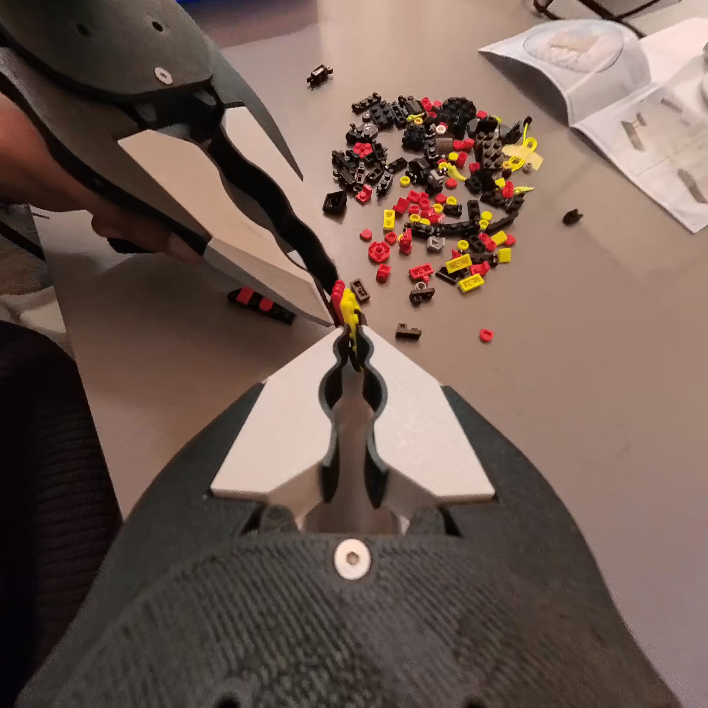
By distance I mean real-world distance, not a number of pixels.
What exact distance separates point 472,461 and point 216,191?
0.13 metres

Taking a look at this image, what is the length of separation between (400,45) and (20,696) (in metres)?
0.53

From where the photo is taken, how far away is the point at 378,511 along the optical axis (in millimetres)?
165

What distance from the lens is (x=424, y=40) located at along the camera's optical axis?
0.30 m

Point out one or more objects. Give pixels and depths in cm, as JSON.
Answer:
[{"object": "small build", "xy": [347, 304], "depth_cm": 15.0}, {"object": "round red plate", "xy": [379, 252], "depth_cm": 21.9}, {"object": "open instruction booklet", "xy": [632, 126], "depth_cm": 26.1}]

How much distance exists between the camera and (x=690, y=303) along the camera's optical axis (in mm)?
212

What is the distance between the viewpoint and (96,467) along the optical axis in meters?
0.18

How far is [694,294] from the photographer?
214mm

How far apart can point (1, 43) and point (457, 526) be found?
18.4cm

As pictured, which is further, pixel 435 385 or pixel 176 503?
pixel 435 385

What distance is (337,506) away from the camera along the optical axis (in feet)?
0.54

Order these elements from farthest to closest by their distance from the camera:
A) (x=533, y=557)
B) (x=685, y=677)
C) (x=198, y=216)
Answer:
1. (x=685, y=677)
2. (x=198, y=216)
3. (x=533, y=557)

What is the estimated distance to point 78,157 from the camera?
0.306 feet

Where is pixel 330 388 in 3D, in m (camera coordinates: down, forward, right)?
(0.012, 0.101, -0.008)

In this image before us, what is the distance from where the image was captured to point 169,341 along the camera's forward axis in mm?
194

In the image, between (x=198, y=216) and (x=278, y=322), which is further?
(x=278, y=322)

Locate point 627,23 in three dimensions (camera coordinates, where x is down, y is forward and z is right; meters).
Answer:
(-0.356, 0.320, 0.295)

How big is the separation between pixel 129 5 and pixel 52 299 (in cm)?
25.0
